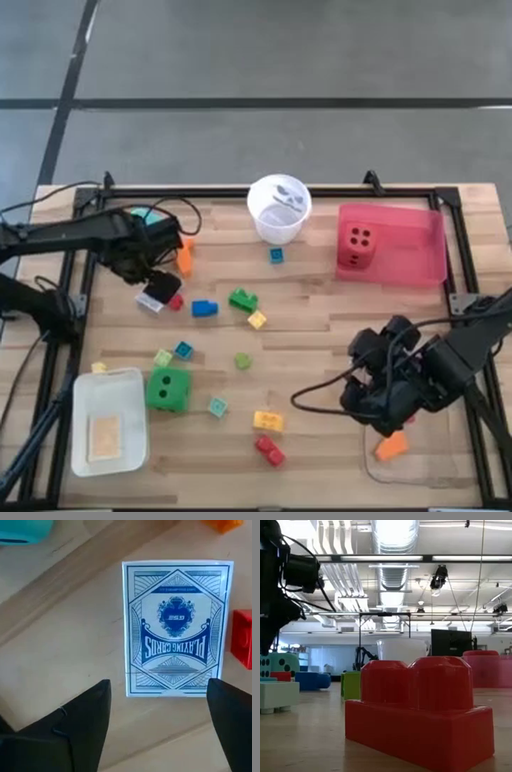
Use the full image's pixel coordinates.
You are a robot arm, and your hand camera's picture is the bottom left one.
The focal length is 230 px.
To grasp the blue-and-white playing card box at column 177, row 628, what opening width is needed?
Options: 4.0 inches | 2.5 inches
2.5 inches
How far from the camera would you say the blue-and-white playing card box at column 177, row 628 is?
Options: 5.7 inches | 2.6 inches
5.7 inches
